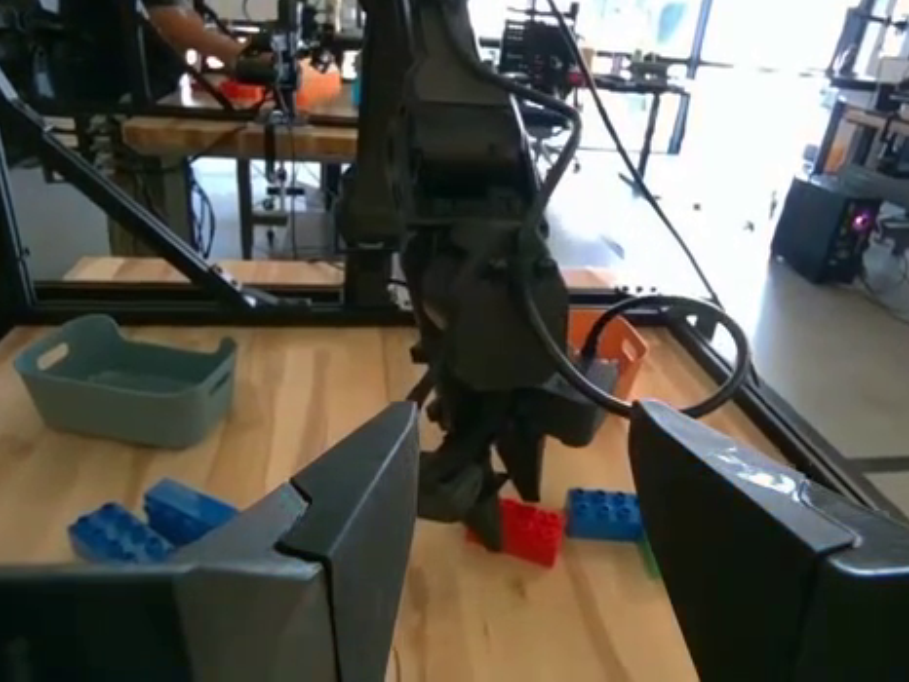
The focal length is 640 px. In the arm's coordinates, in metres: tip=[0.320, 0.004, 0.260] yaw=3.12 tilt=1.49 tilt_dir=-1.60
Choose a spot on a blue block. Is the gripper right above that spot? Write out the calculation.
Blue block: pixel (108, 534)
Going straight down, the gripper lands: below the picture
Gap right in the picture ≈ -0.221 m
Gap up in the picture ≈ 0.208 m
Picture right, in the arm's axes = (cos(yaw), sin(yaw)) = (cos(3.12), sin(3.12)) = (-1.000, 0.022)
Picture up, in the arm's axes = (-sin(yaw), cos(yaw)) = (-0.022, -1.000)
Move = gap right * picture right + gap up * picture up = -0.221 * (-1.000, 0.022) + 0.208 * (-0.022, -1.000) = (0.216, -0.213) m
Goal = tip + move = (0.320, 0.004) + (0.216, -0.213) = (0.536, -0.209) m
Distance to move = sqrt(0.216^2 + (-0.213)^2) = 0.303 m
Lined up (within 0.02 m)? 0.303 >= 0.02, so no
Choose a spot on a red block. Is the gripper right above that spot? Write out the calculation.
Red block: pixel (529, 525)
Going straight down, the gripper lands: below the picture
Gap right in the picture ≈ 0.045 m
Gap up in the picture ≈ 0.246 m
Picture right, in the arm's axes = (cos(yaw), sin(yaw)) = (cos(3.12), sin(3.12)) = (-1.000, 0.022)
Picture up, in the arm's axes = (-sin(yaw), cos(yaw)) = (-0.022, -1.000)
Move = gap right * picture right + gap up * picture up = 0.045 * (-1.000, 0.022) + 0.246 * (-0.022, -1.000) = (-0.050, -0.245) m
Goal = tip + move = (0.320, 0.004) + (-0.050, -0.245) = (0.270, -0.241) m
Distance to move = sqrt((-0.050)^2 + (-0.245)^2) = 0.250 m
Lined up (within 0.02 m)? 0.250 >= 0.02, so no
